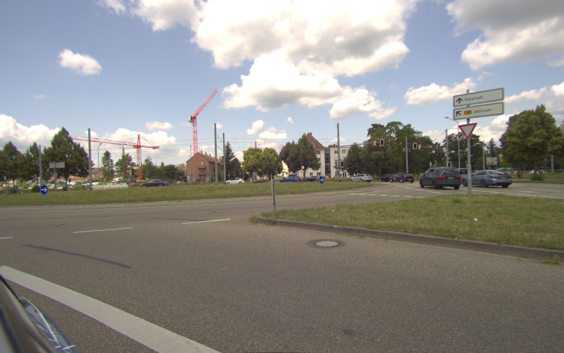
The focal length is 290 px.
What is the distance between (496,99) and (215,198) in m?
14.9

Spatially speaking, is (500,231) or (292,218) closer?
(500,231)

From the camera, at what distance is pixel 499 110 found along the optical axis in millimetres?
13100

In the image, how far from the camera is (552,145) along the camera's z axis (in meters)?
34.5

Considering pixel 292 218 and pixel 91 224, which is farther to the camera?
pixel 91 224

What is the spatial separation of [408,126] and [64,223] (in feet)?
234

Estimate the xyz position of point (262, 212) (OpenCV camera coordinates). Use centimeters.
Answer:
(-52, 124, 1003)

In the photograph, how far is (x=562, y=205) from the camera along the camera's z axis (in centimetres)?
842

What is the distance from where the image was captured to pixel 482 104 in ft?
44.4

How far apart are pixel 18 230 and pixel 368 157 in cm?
6373

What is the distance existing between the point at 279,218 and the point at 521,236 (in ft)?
17.3

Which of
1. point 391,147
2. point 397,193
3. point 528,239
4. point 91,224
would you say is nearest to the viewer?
point 528,239

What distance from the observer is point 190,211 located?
12267mm

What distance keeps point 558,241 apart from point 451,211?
3.43 meters

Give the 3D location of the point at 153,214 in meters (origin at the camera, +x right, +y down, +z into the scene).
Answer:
(-4.91, 1.50, 11.57)

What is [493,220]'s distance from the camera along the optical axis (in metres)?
6.35

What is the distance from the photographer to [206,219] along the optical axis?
977cm

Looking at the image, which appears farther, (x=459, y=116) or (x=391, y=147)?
(x=391, y=147)

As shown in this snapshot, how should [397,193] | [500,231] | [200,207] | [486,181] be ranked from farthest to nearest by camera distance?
[486,181] → [397,193] → [200,207] → [500,231]

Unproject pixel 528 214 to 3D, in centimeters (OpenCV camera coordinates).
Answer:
(582, 89, 681)

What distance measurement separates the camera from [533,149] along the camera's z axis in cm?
3743

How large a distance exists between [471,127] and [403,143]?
6563cm

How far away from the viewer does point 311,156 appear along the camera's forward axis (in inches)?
2893
